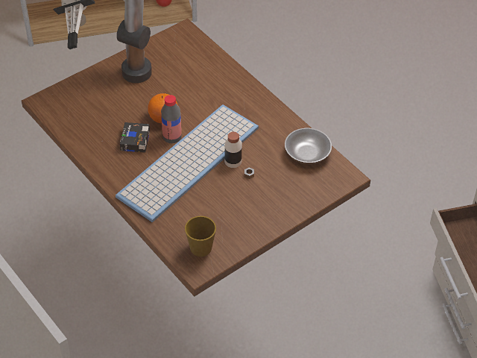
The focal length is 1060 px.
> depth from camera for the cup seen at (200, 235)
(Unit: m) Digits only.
2.66
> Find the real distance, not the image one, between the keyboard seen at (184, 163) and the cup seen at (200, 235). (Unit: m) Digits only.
0.25
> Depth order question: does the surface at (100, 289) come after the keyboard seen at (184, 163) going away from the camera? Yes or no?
yes
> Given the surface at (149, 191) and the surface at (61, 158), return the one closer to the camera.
surface at (149, 191)
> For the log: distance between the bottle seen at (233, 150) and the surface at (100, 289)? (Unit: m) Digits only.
1.11
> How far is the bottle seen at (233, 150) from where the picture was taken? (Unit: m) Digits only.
2.78
